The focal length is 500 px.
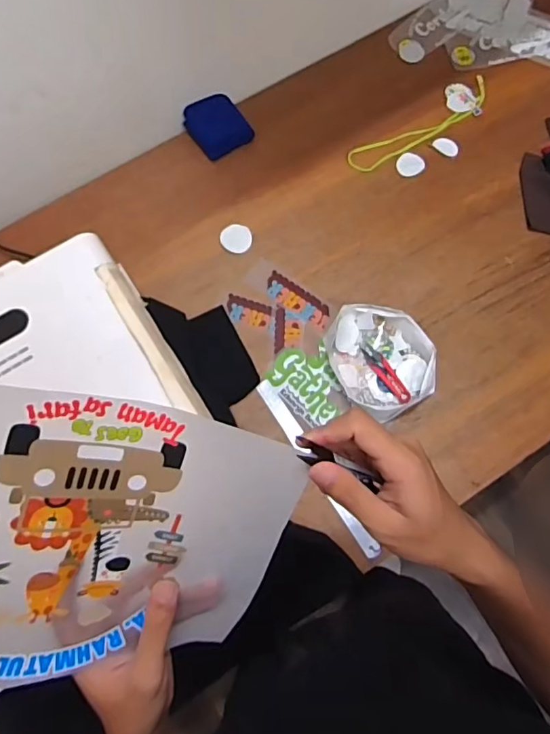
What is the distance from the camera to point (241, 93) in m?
1.047

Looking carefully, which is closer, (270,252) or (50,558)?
(50,558)

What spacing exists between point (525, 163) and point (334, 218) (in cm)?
40.9

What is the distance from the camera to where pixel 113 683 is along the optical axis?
0.342 meters

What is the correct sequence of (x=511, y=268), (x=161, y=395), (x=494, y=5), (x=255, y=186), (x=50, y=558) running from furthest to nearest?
(x=494, y=5) → (x=255, y=186) → (x=511, y=268) → (x=161, y=395) → (x=50, y=558)

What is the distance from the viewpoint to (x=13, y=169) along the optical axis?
958mm

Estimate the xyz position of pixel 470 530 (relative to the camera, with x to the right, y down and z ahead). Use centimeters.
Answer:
(13.0, 10.8, 33.3)

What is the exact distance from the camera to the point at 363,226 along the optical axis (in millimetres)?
969

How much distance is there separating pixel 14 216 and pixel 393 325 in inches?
30.51

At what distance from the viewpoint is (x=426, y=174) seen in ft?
3.263

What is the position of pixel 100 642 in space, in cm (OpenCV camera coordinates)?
(-11.7, 18.4, 34.5)

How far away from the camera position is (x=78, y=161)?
39.75 inches

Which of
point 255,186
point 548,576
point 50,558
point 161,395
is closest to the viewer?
point 50,558

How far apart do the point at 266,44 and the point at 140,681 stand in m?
1.079

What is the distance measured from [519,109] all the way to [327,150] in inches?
16.47

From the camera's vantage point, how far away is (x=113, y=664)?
34.5 cm

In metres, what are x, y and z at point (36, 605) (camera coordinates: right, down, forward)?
(-0.145, 0.145, 0.312)

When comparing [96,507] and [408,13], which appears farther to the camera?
[408,13]

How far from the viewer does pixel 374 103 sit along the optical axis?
104.1 cm

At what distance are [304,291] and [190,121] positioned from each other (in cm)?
44.6

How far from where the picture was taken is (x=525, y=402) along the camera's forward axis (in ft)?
2.838

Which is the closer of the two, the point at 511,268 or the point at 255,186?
the point at 511,268

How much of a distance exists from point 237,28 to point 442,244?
0.572m
